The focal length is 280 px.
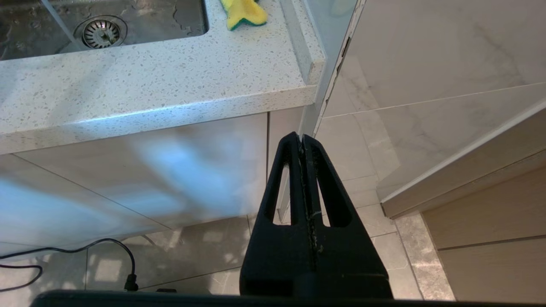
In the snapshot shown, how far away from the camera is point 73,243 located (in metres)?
0.747

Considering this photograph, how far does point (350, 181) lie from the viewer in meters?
0.611

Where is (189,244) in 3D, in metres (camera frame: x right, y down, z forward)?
(-0.268, 0.282, 0.860)

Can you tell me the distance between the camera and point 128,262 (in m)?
0.834

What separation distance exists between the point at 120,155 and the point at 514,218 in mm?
768

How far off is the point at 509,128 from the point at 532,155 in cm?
6.6

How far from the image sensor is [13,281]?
80.8 centimetres

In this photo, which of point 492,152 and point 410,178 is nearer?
point 492,152

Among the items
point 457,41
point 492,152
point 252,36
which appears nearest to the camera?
point 457,41

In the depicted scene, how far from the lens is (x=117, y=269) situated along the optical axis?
0.824m

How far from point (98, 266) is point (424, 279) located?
3.216 ft

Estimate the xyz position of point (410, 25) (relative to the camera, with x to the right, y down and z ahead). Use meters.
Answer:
(0.109, -0.104, 0.218)

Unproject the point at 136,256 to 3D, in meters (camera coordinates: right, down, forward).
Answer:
(-0.429, 0.315, 0.843)

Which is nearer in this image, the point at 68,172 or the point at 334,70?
the point at 334,70

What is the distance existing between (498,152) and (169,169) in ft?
1.885

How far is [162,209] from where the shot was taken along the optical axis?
637mm

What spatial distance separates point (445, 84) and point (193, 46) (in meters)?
0.301

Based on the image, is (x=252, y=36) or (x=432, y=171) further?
(x=432, y=171)

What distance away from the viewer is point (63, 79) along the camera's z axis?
11.83 inches

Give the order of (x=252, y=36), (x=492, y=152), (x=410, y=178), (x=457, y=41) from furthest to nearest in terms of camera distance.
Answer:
(x=410, y=178) > (x=492, y=152) > (x=252, y=36) > (x=457, y=41)

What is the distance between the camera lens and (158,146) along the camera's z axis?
384 mm

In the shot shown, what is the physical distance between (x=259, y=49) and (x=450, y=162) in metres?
0.475

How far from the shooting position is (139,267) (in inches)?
32.59
